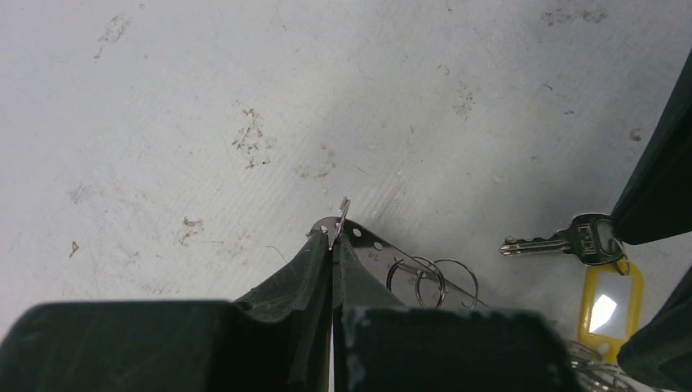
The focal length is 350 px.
**Quick check: is the hand left or right of the key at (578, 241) in the frame? Answer in JSON.**
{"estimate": "left"}

**In the camera view, which horizontal direction from the yellow tag is the gripper in? Answer in JSON.**
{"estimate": "left"}

